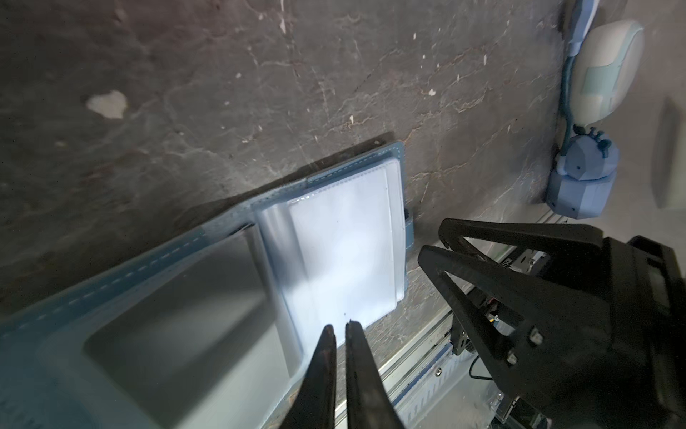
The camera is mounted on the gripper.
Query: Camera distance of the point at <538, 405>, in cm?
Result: 11.9
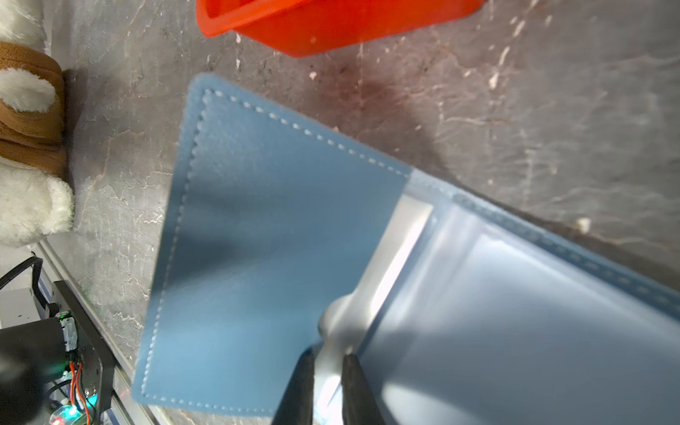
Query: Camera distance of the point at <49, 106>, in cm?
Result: 26.8
